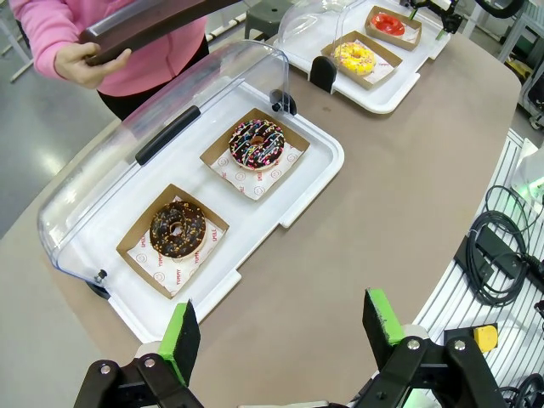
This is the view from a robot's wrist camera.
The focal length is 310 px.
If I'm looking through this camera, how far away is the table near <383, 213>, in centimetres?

~50.0 centimetres.

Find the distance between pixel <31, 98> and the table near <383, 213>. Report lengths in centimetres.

~265.3 centimetres.

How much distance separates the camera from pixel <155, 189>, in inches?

~20.2 inches.

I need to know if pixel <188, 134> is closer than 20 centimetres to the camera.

No.

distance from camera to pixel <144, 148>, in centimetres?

~32.7 centimetres.

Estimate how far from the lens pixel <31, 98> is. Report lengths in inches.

~71.3 inches.

